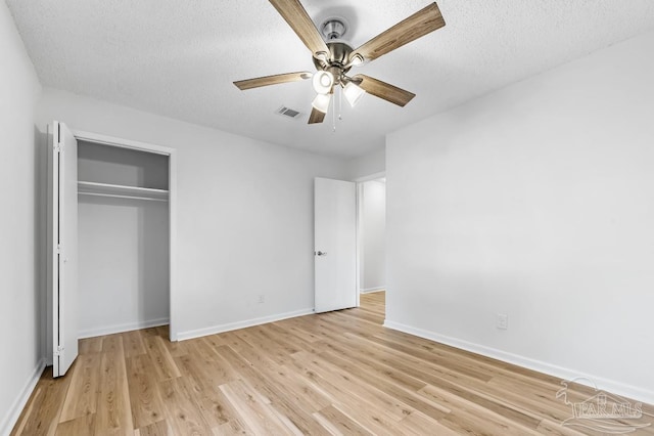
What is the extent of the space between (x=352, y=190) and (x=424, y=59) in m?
2.83

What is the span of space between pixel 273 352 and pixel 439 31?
121 inches

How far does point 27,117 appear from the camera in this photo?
235 cm

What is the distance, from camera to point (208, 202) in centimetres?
373

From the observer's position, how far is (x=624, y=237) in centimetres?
217

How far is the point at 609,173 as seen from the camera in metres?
2.25

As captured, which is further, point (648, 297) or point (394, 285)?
point (394, 285)

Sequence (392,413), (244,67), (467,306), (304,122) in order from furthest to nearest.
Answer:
1. (304,122)
2. (467,306)
3. (244,67)
4. (392,413)

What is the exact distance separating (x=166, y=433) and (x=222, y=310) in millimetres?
2036

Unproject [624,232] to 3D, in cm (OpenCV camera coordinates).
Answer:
(214, 11, 217)

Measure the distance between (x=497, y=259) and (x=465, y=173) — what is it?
36.1 inches

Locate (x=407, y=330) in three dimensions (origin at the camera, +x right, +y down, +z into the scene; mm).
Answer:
(964, 1345, 3633)

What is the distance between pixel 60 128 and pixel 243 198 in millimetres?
1937

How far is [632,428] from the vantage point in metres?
1.80

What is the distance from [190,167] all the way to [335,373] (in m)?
2.77

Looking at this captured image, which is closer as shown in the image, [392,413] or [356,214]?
[392,413]

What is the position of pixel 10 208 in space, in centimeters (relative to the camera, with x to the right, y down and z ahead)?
(-201, -6, 192)

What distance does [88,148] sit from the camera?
357 cm

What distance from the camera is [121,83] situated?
272 cm

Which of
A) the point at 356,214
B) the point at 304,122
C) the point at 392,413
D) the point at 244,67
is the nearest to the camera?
the point at 392,413

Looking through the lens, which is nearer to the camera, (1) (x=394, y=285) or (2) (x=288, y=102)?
(2) (x=288, y=102)

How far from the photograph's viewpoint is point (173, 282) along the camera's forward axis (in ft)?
11.3

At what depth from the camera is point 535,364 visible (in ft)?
8.38
